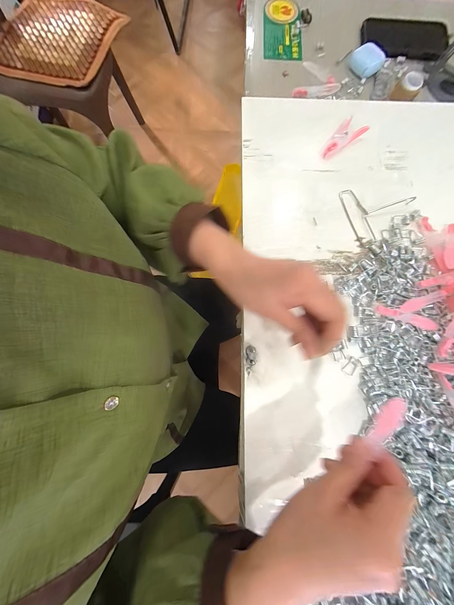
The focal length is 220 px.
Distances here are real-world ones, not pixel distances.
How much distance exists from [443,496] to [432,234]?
1.024 feet

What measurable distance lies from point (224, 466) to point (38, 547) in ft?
1.451

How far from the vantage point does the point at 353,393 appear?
0.889ft

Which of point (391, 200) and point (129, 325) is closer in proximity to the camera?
point (129, 325)

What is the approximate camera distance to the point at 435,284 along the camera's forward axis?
0.280 metres

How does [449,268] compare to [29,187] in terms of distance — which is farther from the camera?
[449,268]

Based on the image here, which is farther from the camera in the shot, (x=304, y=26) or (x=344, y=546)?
(x=304, y=26)

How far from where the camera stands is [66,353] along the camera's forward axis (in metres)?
0.169

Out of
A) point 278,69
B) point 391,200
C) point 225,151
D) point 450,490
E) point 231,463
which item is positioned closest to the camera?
point 450,490

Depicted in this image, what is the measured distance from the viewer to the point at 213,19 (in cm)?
128.9

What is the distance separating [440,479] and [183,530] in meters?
0.277

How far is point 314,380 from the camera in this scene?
27.3 centimetres

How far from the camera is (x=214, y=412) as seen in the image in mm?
585

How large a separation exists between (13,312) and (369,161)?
0.453 metres

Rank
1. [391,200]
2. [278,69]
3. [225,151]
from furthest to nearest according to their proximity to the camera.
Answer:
[225,151]
[278,69]
[391,200]

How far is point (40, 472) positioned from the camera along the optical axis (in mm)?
137

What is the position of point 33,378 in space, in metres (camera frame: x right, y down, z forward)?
(-0.133, 0.052, 0.150)

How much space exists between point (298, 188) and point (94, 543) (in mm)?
430

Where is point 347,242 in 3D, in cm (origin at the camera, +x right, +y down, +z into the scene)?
(16.9, -8.5, 30.5)

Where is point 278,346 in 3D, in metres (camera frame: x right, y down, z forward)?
(0.066, 0.057, 0.280)

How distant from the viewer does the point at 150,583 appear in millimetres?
177

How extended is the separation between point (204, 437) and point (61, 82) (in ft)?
3.928

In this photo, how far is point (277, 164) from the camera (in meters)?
0.326
